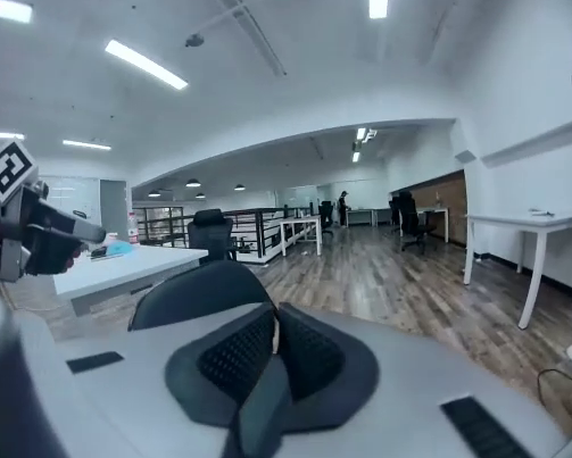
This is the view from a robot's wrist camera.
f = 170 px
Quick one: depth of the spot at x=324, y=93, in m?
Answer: I'd estimate 2.381 m.
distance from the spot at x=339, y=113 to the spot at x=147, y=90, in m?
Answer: It comes to 3.813 m.
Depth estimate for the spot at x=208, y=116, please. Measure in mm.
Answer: 3153 mm from the camera.
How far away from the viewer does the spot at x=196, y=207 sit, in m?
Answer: Somewhere near 5.323 m.
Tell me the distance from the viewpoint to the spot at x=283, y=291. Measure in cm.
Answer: Looks like 198.3 cm.
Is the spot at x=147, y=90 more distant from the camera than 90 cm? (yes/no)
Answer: Yes.
